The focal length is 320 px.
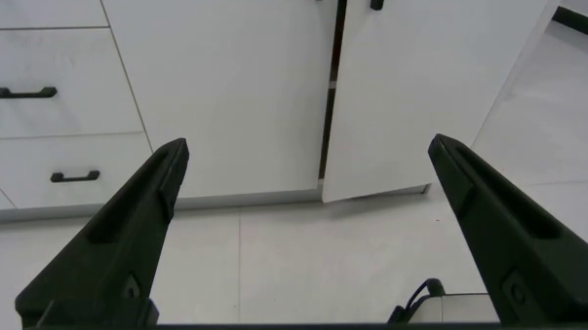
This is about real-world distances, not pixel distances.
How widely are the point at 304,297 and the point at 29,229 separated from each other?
762 millimetres

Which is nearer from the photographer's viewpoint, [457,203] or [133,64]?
[457,203]

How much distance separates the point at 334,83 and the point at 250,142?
227 millimetres

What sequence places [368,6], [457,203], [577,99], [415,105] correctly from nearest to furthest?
1. [457,203]
2. [368,6]
3. [415,105]
4. [577,99]

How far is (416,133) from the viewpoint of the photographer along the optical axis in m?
0.759

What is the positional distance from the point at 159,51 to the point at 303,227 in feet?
1.840

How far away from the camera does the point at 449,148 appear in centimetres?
12.3

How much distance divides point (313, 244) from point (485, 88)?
54.8 centimetres

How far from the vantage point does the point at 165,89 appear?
24.47 inches

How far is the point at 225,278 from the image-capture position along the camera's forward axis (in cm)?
77.8

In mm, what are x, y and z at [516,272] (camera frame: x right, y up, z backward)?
(59, -29, -85)

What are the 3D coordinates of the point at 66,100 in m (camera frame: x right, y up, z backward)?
(-0.444, 0.126, -0.617)

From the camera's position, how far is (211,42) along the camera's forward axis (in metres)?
0.573

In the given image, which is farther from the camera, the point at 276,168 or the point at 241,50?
the point at 276,168

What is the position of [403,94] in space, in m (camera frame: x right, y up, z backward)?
(0.232, 0.149, -0.684)

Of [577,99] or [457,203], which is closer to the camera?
[457,203]

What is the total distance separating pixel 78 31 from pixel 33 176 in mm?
394

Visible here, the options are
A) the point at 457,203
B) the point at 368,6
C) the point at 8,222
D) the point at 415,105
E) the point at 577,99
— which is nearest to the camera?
the point at 457,203

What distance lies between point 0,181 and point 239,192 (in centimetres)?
54.9

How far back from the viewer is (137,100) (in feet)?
2.071

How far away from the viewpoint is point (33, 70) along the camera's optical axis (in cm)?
57.5

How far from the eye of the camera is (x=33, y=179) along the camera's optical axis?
73.2cm

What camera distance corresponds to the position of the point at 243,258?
0.817 metres
